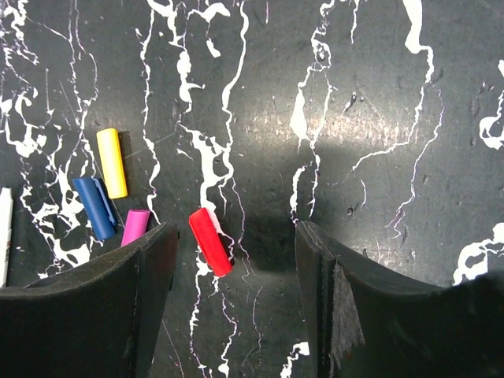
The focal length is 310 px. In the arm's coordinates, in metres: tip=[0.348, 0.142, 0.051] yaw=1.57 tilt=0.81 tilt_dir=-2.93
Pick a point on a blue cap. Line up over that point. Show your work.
Blue cap: pixel (90, 188)
Going straight down, the gripper lands at: (250, 214)
Offset right in the picture ~ -0.100 m
Offset up in the picture ~ 0.014 m
Picture right, in the arm's axes = (cos(yaw), sin(yaw)) = (cos(1.57), sin(1.57)) = (0.001, 1.000)
Picture up, in the arm's axes = (-sin(yaw), cos(yaw)) = (-1.000, 0.001)
Move = offset right * picture right + offset up * picture up = -0.100 * (0.001, 1.000) + 0.014 * (-1.000, 0.001) = (-0.014, -0.100) m
Target = tip + move = (0.348, 0.142) + (-0.014, -0.100) = (0.334, 0.042) m
Distance to move = sqrt((-0.014)**2 + (-0.100)**2) = 0.101 m
Lined up before moving (within 0.02 m)? 0.101 >= 0.02, so no
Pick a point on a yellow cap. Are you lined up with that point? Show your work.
Yellow cap: pixel (111, 157)
Going straight down, the gripper lands at: (250, 214)
Offset right in the picture ~ -0.083 m
Offset up in the picture ~ 0.033 m
Picture right, in the arm's axes = (cos(yaw), sin(yaw)) = (cos(1.57), sin(1.57)) = (0.001, 1.000)
Picture up, in the arm's axes = (-sin(yaw), cos(yaw)) = (-1.000, 0.001)
Move = offset right * picture right + offset up * picture up = -0.083 * (0.001, 1.000) + 0.033 * (-1.000, 0.001) = (-0.033, -0.083) m
Target = tip + move = (0.348, 0.142) + (-0.033, -0.083) = (0.315, 0.059) m
Distance to move = sqrt((-0.033)**2 + (-0.083)**2) = 0.089 m
Lined up (within 0.02 m)? 0.089 >= 0.02, so no
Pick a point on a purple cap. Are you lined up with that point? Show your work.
Purple cap: pixel (135, 227)
Going straight down, the gripper lands at: (250, 214)
Offset right in the picture ~ -0.069 m
Offset up in the picture ~ -0.009 m
Picture right, in the arm's axes = (cos(yaw), sin(yaw)) = (cos(1.57), sin(1.57)) = (0.001, 1.000)
Picture up, in the arm's axes = (-sin(yaw), cos(yaw)) = (-1.000, 0.001)
Move = offset right * picture right + offset up * picture up = -0.069 * (0.001, 1.000) + (-0.009) * (-1.000, 0.001) = (0.009, -0.069) m
Target = tip + move = (0.348, 0.142) + (0.009, -0.069) = (0.357, 0.073) m
Distance to move = sqrt(0.009**2 + (-0.069)**2) = 0.070 m
Lined up (within 0.02 m)? 0.070 >= 0.02, so no
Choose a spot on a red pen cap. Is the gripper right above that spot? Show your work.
Red pen cap: pixel (200, 222)
Going straight down, the gripper lands at: (250, 214)
Offset right in the picture ~ -0.028 m
Offset up in the picture ~ -0.004 m
Picture right, in the arm's axes = (cos(yaw), sin(yaw)) = (cos(1.57), sin(1.57)) = (0.001, 1.000)
Picture up, in the arm's axes = (-sin(yaw), cos(yaw)) = (-1.000, 0.001)
Move = offset right * picture right + offset up * picture up = -0.028 * (0.001, 1.000) + (-0.004) * (-1.000, 0.001) = (0.004, -0.028) m
Target = tip + move = (0.348, 0.142) + (0.004, -0.028) = (0.352, 0.114) m
Distance to move = sqrt(0.004**2 + (-0.028)**2) = 0.028 m
Lined up (within 0.02 m)? 0.028 >= 0.02, so no
